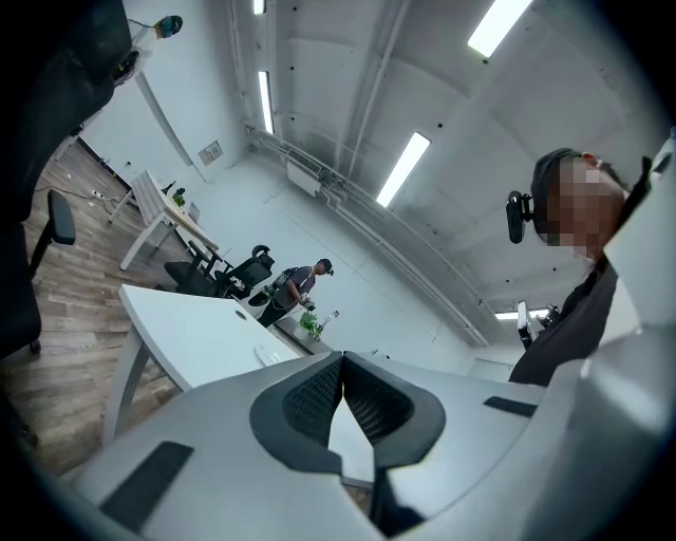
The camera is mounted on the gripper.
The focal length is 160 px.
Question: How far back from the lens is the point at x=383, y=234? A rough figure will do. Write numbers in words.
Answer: three hundred forty-six centimetres

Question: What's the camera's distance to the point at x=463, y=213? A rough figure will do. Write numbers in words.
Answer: two hundred forty-one centimetres

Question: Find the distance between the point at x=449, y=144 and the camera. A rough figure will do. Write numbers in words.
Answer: one hundred sixty-six centimetres

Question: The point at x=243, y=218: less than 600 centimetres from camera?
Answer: yes

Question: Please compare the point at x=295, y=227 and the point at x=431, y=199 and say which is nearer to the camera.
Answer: the point at x=431, y=199

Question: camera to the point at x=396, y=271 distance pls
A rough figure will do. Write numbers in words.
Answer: three hundred fifty-three centimetres

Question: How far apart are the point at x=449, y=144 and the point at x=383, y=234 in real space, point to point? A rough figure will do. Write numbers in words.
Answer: two hundred fourteen centimetres

